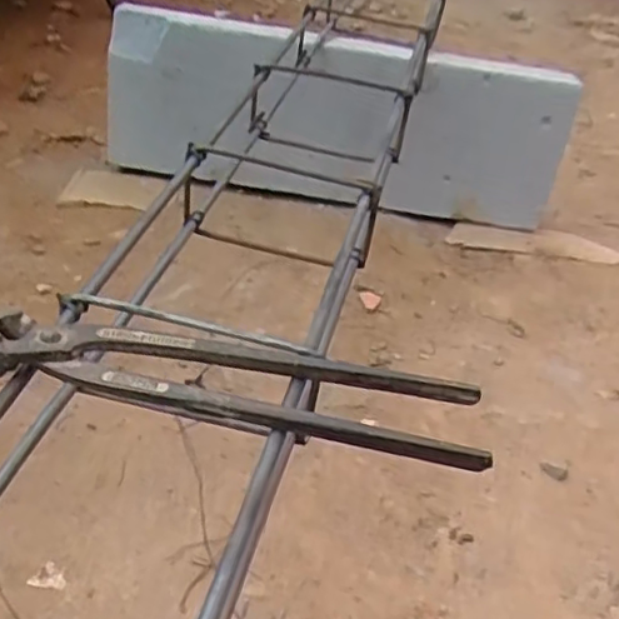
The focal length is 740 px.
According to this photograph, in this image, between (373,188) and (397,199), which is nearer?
(373,188)

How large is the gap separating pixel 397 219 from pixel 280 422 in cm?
75.1

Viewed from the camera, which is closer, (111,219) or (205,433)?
(205,433)

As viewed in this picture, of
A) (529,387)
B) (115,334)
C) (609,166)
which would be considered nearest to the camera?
(115,334)

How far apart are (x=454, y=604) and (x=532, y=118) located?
0.66 meters

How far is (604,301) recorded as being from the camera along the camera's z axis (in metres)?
0.94

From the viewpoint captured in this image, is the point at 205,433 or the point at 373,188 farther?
the point at 205,433

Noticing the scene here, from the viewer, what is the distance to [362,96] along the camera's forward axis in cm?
69.6

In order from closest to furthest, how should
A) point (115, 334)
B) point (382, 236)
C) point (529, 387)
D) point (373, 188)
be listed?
point (115, 334) < point (373, 188) < point (529, 387) < point (382, 236)

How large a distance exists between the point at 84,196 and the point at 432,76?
489mm

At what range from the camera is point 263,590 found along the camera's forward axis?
56.5cm

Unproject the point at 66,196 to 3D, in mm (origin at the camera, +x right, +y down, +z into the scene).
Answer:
(-338, -157, 1037)

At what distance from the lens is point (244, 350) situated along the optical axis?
0.37 metres

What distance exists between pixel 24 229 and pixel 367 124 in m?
0.48

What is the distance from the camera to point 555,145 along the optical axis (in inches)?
40.70

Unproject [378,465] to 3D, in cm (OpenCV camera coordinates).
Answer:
(6.3, 14.5, 68.3)

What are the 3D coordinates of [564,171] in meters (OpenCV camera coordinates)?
(0.427, -0.229, 1.281)

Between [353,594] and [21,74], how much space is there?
3.933 ft

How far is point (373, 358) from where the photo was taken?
2.603 ft

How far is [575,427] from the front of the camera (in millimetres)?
748

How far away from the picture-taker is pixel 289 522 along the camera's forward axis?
24.47 inches

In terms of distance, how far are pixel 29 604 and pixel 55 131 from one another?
0.85m

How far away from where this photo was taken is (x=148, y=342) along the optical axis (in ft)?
1.19
